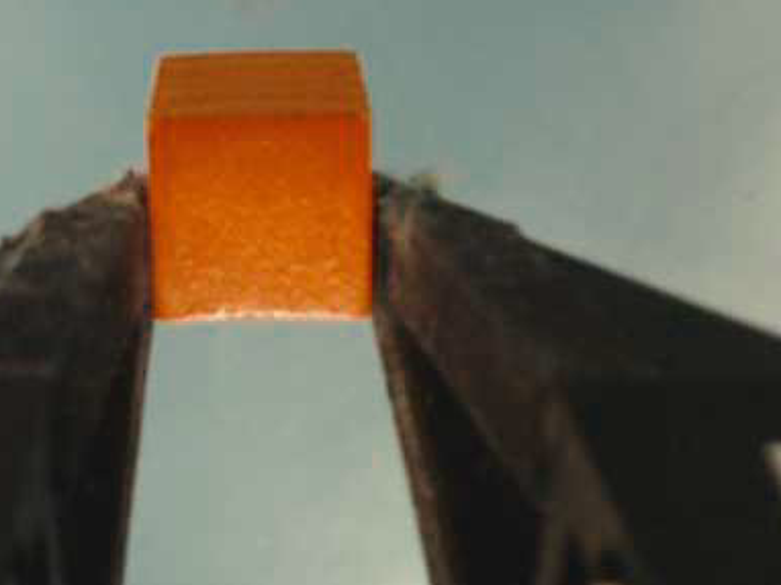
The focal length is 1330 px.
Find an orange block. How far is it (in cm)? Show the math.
Location: (260, 140)
Edge pixels: (150, 187), (371, 184)
Apparent span = sqrt((371 - 150)^2 + (187 - 184)^2) = 221 px
Actual span: about 2.3 cm
Depth = focal length * actual span / apparent span = 1330 * 2.3 / 221 = 13.8 cm
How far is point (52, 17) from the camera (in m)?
0.440
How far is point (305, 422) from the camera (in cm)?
48.1
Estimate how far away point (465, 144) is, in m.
0.439
